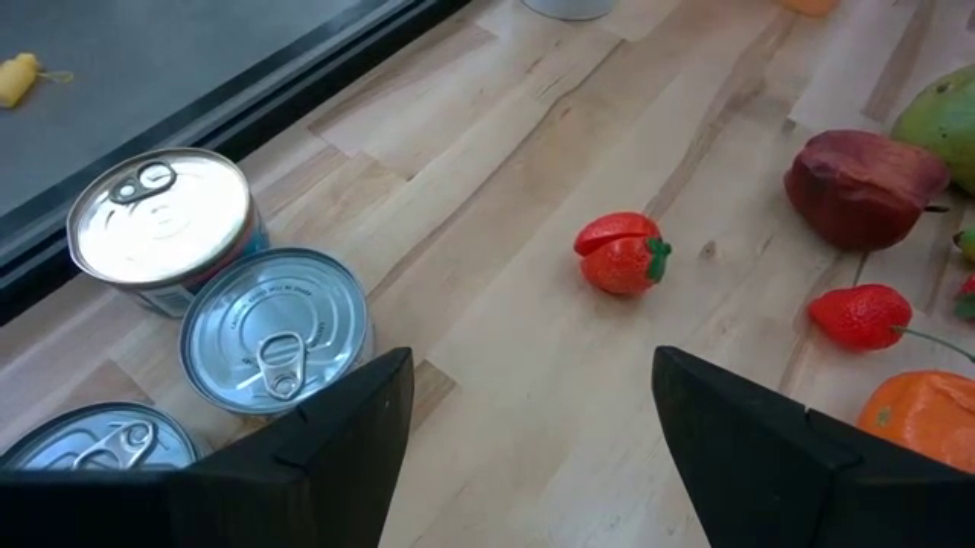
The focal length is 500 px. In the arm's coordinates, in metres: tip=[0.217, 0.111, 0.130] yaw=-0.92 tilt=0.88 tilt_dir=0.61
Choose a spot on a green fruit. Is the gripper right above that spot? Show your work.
Green fruit: pixel (936, 121)
Going straight down, the gripper lands at: (500, 473)
Offset right in the image: about 0.288 m
Offset up in the image: about 0.215 m
Image right, in the arm's axes = (cos(yaw), sin(yaw)) = (cos(-0.92), sin(-0.92)) = (0.606, -0.796)
Image up, in the arm's axes = (-sin(yaw), cos(yaw)) = (0.796, 0.606)
Move = offset right * image right + offset up * image up = 0.288 * (0.606, -0.796) + 0.215 * (0.796, 0.606) = (0.346, -0.099) m
Target = tip + move = (0.217, 0.111) + (0.346, -0.099) = (0.563, 0.012) m
Distance to move = sqrt(0.346^2 + (-0.099)^2) = 0.360 m
Lined up (within 0.02 m)? 0.360 >= 0.02, so no
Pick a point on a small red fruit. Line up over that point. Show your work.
Small red fruit: pixel (861, 314)
Going straight down, the gripper lands at: (500, 473)
Offset right in the image: about 0.191 m
Offset up in the image: about 0.076 m
Image right, in the arm's axes = (cos(yaw), sin(yaw)) = (cos(-0.92), sin(-0.92)) = (0.606, -0.796)
Image up, in the arm's axes = (-sin(yaw), cos(yaw)) = (0.796, 0.606)
Move = offset right * image right + offset up * image up = 0.191 * (0.606, -0.796) + 0.076 * (0.796, 0.606) = (0.176, -0.106) m
Target = tip + move = (0.217, 0.111) + (0.176, -0.106) = (0.393, 0.005) m
Distance to move = sqrt(0.176^2 + (-0.106)^2) = 0.205 m
Already lined up (within 0.02 m)? 0.205 >= 0.02, so no
